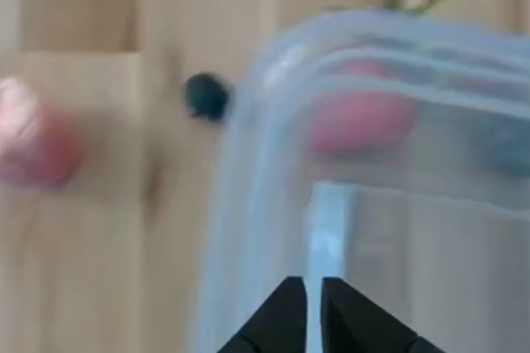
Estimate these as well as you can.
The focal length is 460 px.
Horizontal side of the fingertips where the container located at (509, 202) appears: right
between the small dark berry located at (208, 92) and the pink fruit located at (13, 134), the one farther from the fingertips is the pink fruit.
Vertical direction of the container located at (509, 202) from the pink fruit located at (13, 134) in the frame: down
